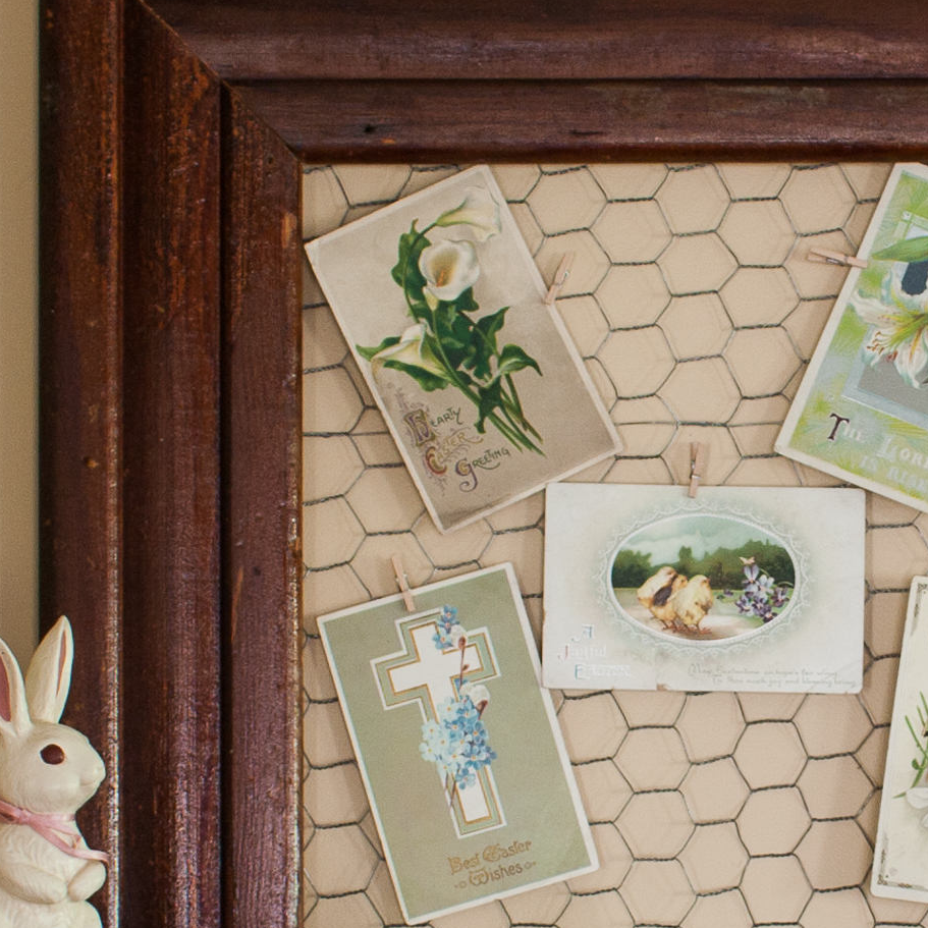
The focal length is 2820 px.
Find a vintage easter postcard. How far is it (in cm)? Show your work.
Position in the image: (460, 348)
Opposite edges: (388, 206), (534, 489)
Apparent size = √((534 - 388)² + (489 - 206)²) = 318 px
Actual size ≈ 14.2 cm
Depth = focal length · actual size / apparent size = 2820 · 14.2 / 318 = 125.9 cm
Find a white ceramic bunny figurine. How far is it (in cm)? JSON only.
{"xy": [29, 831], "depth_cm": 111.3}
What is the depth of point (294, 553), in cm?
125.4
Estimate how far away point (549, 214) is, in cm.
126.8
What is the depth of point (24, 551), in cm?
125.8
